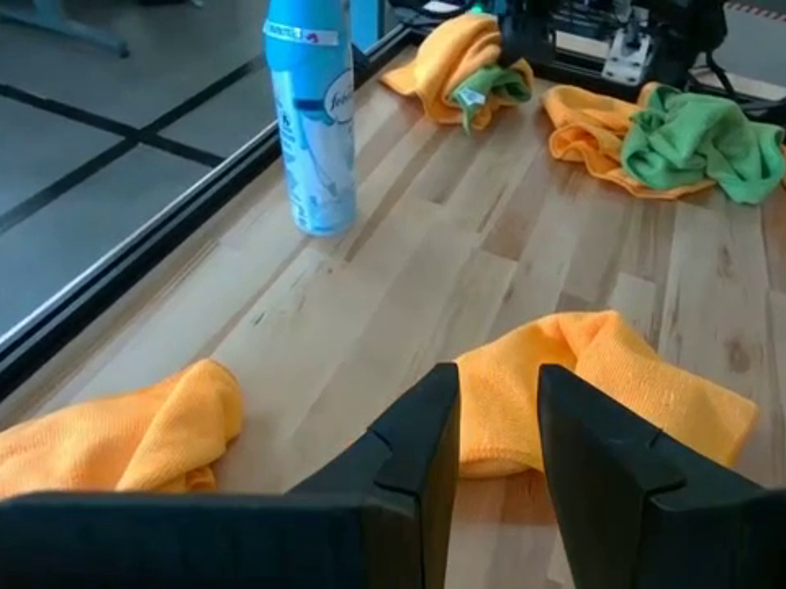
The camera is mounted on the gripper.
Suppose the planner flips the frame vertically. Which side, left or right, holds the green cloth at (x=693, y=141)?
right
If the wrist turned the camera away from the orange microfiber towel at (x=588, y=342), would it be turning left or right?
left
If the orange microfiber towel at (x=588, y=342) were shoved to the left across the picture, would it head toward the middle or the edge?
the middle
